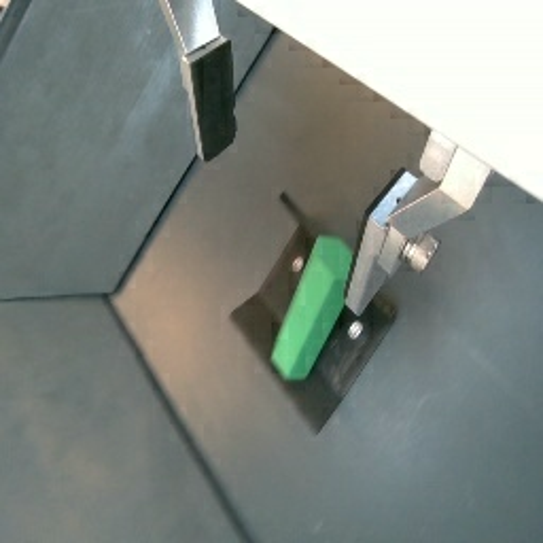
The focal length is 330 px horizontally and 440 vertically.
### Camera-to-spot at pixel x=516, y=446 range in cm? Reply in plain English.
Roughly 26.8cm from the viewpoint.

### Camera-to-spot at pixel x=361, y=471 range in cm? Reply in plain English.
Roughly 30.6cm from the viewpoint.

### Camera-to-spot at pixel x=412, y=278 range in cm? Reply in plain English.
Roughly 31.1cm from the viewpoint.

